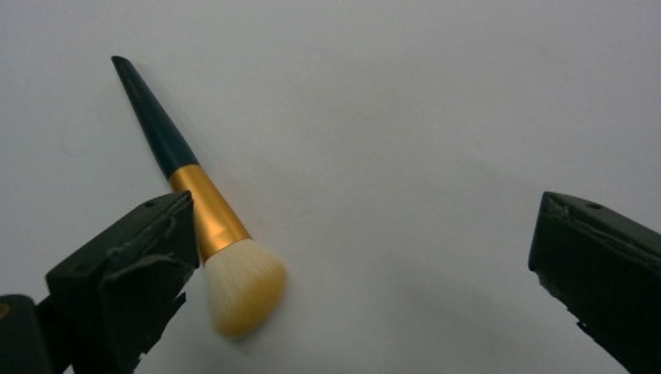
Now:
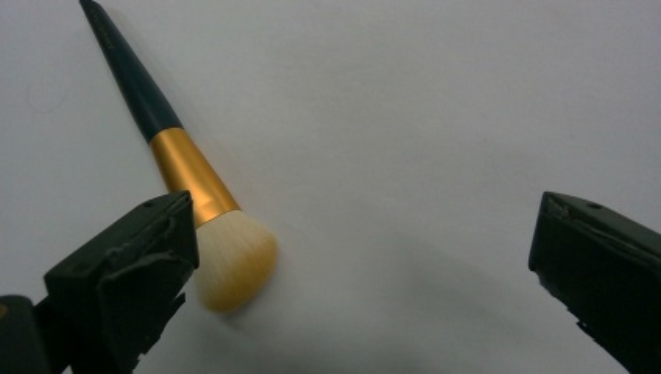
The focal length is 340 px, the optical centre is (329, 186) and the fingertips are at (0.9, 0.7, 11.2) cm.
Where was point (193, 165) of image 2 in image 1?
[208, 198]
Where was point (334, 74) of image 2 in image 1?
[336, 111]
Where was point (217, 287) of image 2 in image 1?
[229, 311]
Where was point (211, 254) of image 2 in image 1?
[223, 280]
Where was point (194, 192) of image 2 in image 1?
[208, 222]
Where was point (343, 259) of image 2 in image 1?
[349, 284]
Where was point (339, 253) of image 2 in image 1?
[344, 278]
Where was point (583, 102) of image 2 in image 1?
[574, 128]
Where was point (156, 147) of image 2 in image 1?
[174, 182]
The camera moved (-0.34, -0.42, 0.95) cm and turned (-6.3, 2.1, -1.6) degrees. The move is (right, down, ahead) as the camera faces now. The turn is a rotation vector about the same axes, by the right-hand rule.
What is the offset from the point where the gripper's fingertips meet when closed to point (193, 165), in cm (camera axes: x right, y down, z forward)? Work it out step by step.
Same point in image 1: (208, 198)
Lens distortion: small
Corrected for the turn = (208, 198) rotated by (6.3, -2.1, 1.6) degrees = (194, 157)
Shift in y = 157 - 165 = -8 px, too small to triangulate
Depth ≈ 13.9 cm
Right of the camera = (x - centre x) * depth / focal length = (193 - 329) * 13.9 / 340 = -5.6 cm
Down from the camera = (y - centre y) * depth / focal length = (165 - 186) * 13.9 / 340 = -0.9 cm
Offset = (right, down, depth) - fingertips = (-5.6, -0.9, 13.9) - (0.9, 0.7, 11.2) = (-6.5, -1.6, 2.7) cm
Is that point where the fingertips would close? no
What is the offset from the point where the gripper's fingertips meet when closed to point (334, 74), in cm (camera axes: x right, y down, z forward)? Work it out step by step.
Same point in image 1: (336, 111)
Lens distortion: small
Corrected for the turn = (336, 111) rotated by (6.3, -2.1, 1.6) degrees = (326, 71)
Shift in x = 326 - 334 = -8 px, too small to triangulate
Depth ≈ 16.4 cm
Right of the camera = (x - centre x) * depth / focal length = (334 - 329) * 16.4 / 340 = 0.2 cm
Down from the camera = (y - centre y) * depth / focal length = (74 - 186) * 16.4 / 340 = -5.4 cm
Offset = (right, down, depth) - fingertips = (0.2, -5.4, 16.4) - (0.9, 0.7, 11.2) = (-0.7, -6.1, 5.2) cm
Is that point where the fingertips would close? no
